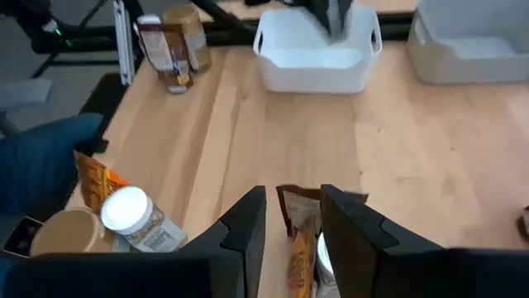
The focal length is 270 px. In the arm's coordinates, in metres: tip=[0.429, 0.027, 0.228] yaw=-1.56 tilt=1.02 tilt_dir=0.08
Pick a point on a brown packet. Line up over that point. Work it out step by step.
Brown packet: at (302, 240)
Going straight down, the gripper lands at: (300, 278)
Offset right in the image ~ 0.004 m
Offset up in the image ~ 0.030 m
Image right, in the arm's axes = (cos(yaw), sin(yaw)) = (cos(-1.56), sin(-1.56)) = (0.011, -1.000)
Image up, in the arm's axes = (-sin(yaw), cos(yaw)) = (1.000, 0.011)
Move = offset right * image right + offset up * image up = 0.004 * (0.011, -1.000) + 0.030 * (1.000, 0.011) = (0.030, -0.004) m
Goal = tip + move = (0.429, 0.027) + (0.030, -0.004) = (0.459, 0.023) m
Length of the move = sqrt(0.030**2 + (-0.004)**2) = 0.030 m
Already lined up (within 0.02 m)? 0.030 >= 0.02, so no
